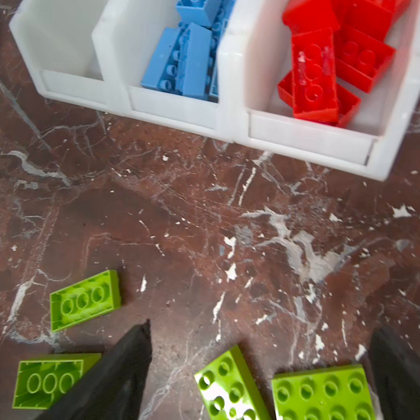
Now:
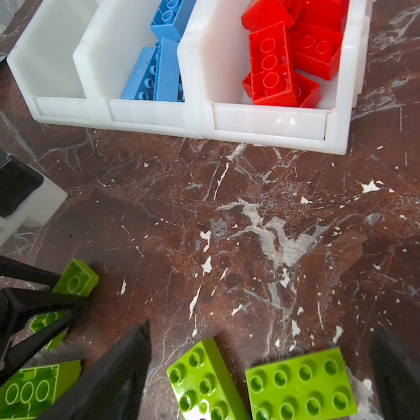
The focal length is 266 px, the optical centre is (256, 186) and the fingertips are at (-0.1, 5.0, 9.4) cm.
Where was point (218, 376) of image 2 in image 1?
[245, 384]
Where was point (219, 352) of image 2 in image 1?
[243, 358]
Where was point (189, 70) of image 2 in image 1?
[229, 73]
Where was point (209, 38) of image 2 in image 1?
[252, 41]
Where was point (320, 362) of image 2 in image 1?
[345, 379]
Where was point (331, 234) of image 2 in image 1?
[359, 255]
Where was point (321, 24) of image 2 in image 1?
[367, 31]
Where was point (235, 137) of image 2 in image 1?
[268, 147]
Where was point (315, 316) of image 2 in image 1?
[339, 333]
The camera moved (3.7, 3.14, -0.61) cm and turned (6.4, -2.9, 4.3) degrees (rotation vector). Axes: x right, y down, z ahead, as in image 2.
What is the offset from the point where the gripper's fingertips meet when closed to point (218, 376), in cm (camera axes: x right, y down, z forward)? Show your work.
Same point in image 1: (245, 384)
Lens distortion: small
With the camera's turn undone = (245, 384) rotated by (-6.4, 2.9, -4.3) degrees = (276, 435)
Parallax in y = 435 - 376 = 59 px
Pixels from centre = 435 - 186 = 249 px
Depth = (focal length · move down - pixels from centre · move ahead) / parallax = (266 · 3.14 - 249 · (-0.61)) / 59 = (835.24 - (-151.89)) / 59 = 987.13 / 59 = 16.7 cm
Right of the camera ≈ -2.4 cm
Down from the camera ≈ 11.2 cm
From the fingertips = (right, down, depth) - fingertips = (-2.4, 11.2, 16.7) - (-0.1, 5.0, 9.4) = (-2.3, 6.2, 7.3) cm
Would the fingertips close on that exact spot? no
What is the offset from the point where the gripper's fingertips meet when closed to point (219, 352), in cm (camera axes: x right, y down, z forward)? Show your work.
Same point in image 1: (243, 358)
Lens distortion: small
With the camera's turn undone = (243, 358) rotated by (-6.4, 2.9, -4.3) degrees = (271, 404)
Parallax in x = 271 - 219 = 52 px
Pixels from centre = 271 - 256 = 15 px
Depth = (focal length · move right - pixels from centre · move ahead) / parallax = (266 · 3.7 - 15 · (-0.61)) / 52 = (984.2 - (-9.15)) / 52 = 993.35 / 52 = 19.1 cm
Right of the camera ≈ -2.6 cm
Down from the camera ≈ 11.2 cm
From the fingertips = (right, down, depth) - fingertips = (-2.6, 11.2, 19.1) - (-0.1, 5.0, 9.4) = (-2.5, 6.2, 9.7) cm
Would the fingertips close on that exact spot? no
